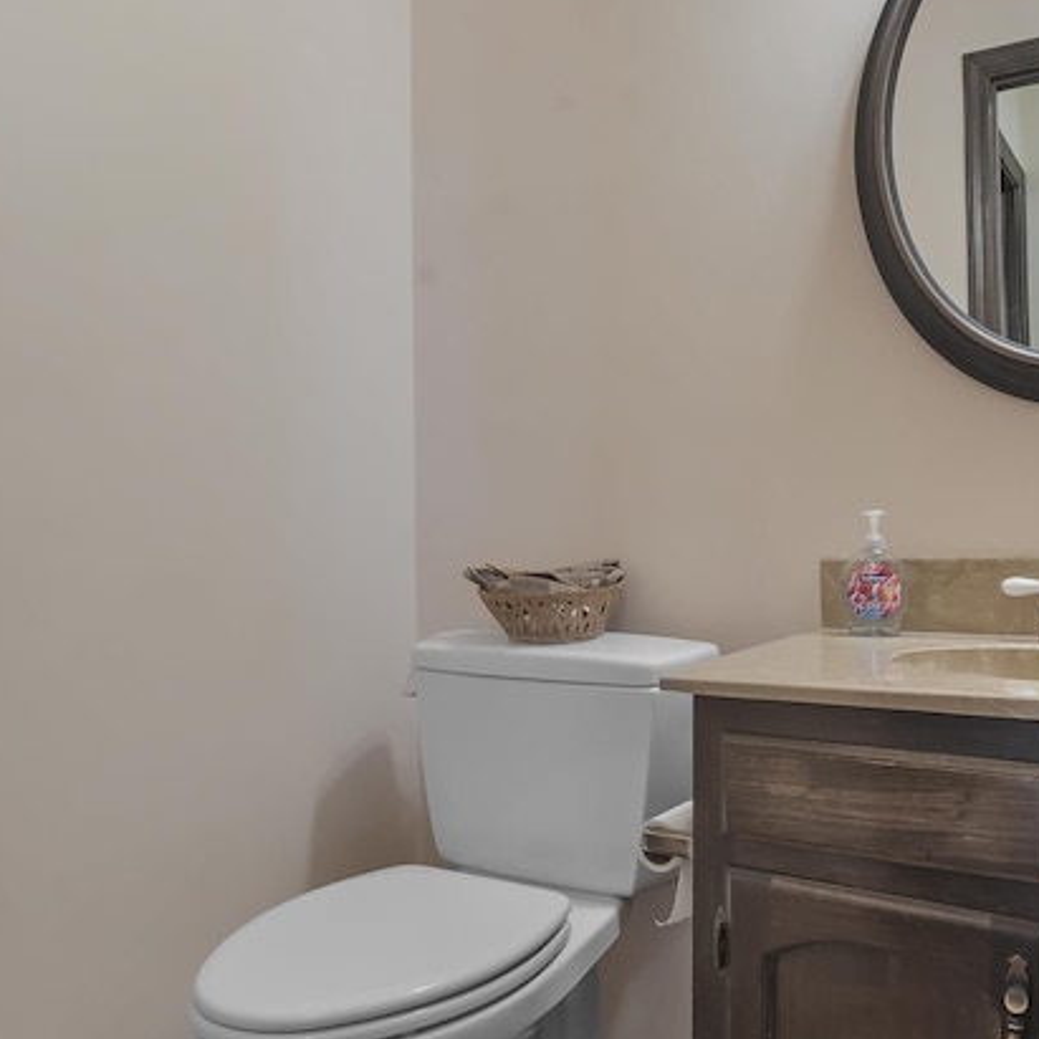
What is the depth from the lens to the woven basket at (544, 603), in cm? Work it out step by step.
Edge pixels: (466, 579), (625, 574)
Real size across the view ≈ 24.4 cm
Size in pixels = √((625 − 466)² + (579 − 574)²) = 159 px
Focal length ≈ 1030 px
Distance = focal length × real size / size in pixels = 1030 × 24.4 / 159 = 158.1 cm
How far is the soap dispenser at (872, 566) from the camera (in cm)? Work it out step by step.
Edge pixels: (875, 509), (874, 636)
Real size across the view ≈ 18.1 cm
Size in pixels = √((875 − 874)² + (636 − 509)²) = 127 px
Distance = focal length × real size / size in pixels = 1030 × 18.1 / 127 = 146.8 cm
